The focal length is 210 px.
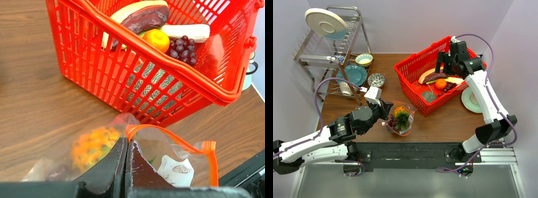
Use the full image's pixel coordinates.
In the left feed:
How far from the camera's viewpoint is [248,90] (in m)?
0.66

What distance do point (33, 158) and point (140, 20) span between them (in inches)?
16.75

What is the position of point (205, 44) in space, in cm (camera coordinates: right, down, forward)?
(20.8, -15.4, 59.1)

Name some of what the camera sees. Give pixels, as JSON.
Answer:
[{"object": "white label", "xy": [176, 170]}, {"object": "red-orange zipper", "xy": [179, 139]}, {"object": "pineapple", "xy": [93, 146]}]

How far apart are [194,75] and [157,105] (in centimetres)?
11.3

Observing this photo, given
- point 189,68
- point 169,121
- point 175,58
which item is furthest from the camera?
point 175,58

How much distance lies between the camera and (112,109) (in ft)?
1.55

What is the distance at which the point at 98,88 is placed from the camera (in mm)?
423

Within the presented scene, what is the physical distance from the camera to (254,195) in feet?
1.50

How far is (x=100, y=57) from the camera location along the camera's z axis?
35.0cm

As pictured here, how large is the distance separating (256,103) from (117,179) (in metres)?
0.69

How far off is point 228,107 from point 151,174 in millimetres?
578

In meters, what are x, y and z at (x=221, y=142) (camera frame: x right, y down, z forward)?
(0.230, 0.113, 0.521)

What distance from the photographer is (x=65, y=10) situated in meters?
0.30

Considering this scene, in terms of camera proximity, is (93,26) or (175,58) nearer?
(93,26)

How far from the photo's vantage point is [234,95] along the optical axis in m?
0.26

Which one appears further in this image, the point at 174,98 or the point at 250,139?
the point at 250,139

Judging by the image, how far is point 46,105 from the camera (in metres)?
0.43
